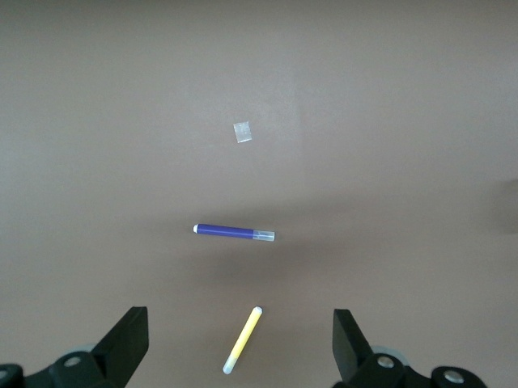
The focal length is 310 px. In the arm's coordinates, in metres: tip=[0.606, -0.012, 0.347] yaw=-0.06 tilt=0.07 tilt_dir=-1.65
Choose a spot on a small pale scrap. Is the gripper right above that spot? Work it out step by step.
Small pale scrap: at (244, 135)
Going straight down, the gripper lands at: (255, 202)
Offset right in the image ~ -0.017 m
Offset up in the image ~ 0.108 m
Image right, in the arm's axes = (cos(yaw), sin(yaw)) = (cos(-0.06), sin(-0.06)) = (0.998, -0.060)
Image up, in the arm's axes = (-sin(yaw), cos(yaw)) = (0.060, 0.998)
Move = offset right * image right + offset up * image up = -0.017 * (0.998, -0.060) + 0.108 * (0.060, 0.998) = (-0.010, 0.109) m
New position = tip + move = (0.606, -0.012) + (-0.010, 0.109) = (0.596, 0.097) m
Distance to move = sqrt((-0.010)**2 + 0.109**2) = 0.109 m
Lined up (within 0.02 m)? 0.109 >= 0.02, so no
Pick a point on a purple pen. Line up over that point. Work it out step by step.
Purple pen: at (200, 228)
Going straight down, the gripper lands at: (255, 202)
Offset right in the image ~ -0.092 m
Offset up in the image ~ -0.041 m
Image right, in the arm's axes = (cos(yaw), sin(yaw)) = (cos(-0.06), sin(-0.06)) = (0.998, -0.060)
Image up, in the arm's axes = (-sin(yaw), cos(yaw)) = (0.060, 0.998)
Move = offset right * image right + offset up * image up = -0.092 * (0.998, -0.060) + (-0.041) * (0.060, 0.998) = (-0.094, -0.035) m
New position = tip + move = (0.606, -0.012) + (-0.094, -0.035) = (0.512, -0.047) m
Distance to move = sqrt((-0.094)**2 + (-0.035)**2) = 0.100 m
Already lined up (within 0.02 m)? 0.100 >= 0.02, so no
